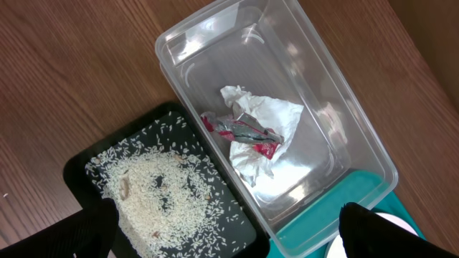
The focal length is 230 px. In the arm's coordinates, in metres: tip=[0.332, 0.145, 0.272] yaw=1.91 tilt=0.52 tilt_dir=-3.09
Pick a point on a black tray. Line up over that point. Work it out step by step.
Black tray: at (148, 125)
Spot straight below the gripper: (201, 158)
Offset right in the picture ≈ -0.081 m
Offset up in the picture ≈ 0.052 m
Picture right, in the arm's axes = (cos(yaw), sin(yaw)) = (cos(1.91), sin(1.91)) = (-0.333, 0.943)
Picture up, in the arm's axes = (-sin(yaw), cos(yaw)) = (-0.943, -0.333)
Move = offset right * picture right + offset up * picture up = -0.081 * (-0.333, 0.943) + 0.052 * (-0.943, -0.333) = (-0.022, -0.094) m
New position = tip + move = (0.332, 0.145) + (-0.022, -0.094) = (0.310, 0.051) m
Length of the move = sqrt((-0.022)^2 + (-0.094)^2) = 0.097 m
Lined up before the move (within 0.02 m)? 0.097 >= 0.02, so no
